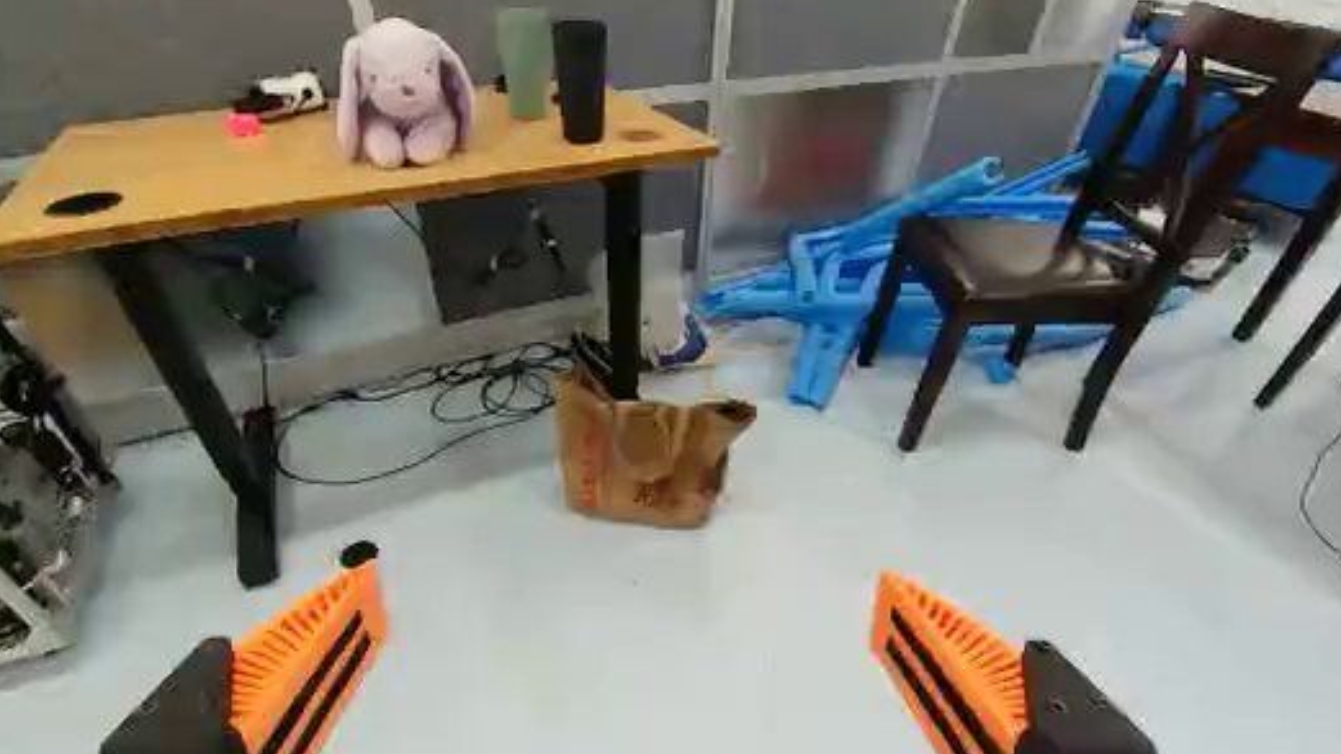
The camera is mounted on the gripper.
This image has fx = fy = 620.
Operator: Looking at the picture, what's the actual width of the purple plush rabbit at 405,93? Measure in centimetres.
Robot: 18.8cm
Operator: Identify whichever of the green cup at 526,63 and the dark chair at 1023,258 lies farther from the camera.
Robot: the dark chair
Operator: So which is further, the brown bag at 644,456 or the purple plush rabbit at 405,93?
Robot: the brown bag
